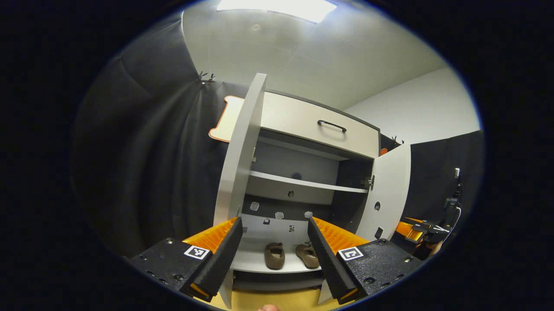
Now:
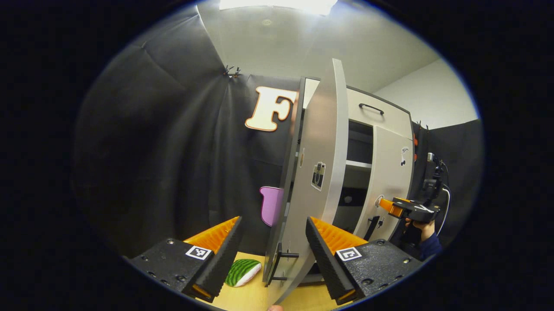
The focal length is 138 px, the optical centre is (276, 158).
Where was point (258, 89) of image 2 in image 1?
[226, 98]
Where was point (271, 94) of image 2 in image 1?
[237, 104]
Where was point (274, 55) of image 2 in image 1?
[257, 61]
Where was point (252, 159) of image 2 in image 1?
[213, 168]
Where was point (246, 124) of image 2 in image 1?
[210, 134]
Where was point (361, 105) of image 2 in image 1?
[319, 122]
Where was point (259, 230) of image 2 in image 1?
hidden
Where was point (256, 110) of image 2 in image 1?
[220, 120]
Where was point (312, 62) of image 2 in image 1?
[294, 71]
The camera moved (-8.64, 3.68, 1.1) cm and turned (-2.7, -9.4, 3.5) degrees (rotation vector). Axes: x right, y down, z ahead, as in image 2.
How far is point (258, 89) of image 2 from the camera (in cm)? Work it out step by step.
Match in image 1: (226, 98)
Lens distortion: too large to triangulate
Depth by eye ≈ 70.3 cm
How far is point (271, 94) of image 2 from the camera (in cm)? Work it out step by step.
Match in image 1: (237, 104)
Lens distortion: too large to triangulate
Depth by eye ≈ 69.4 cm
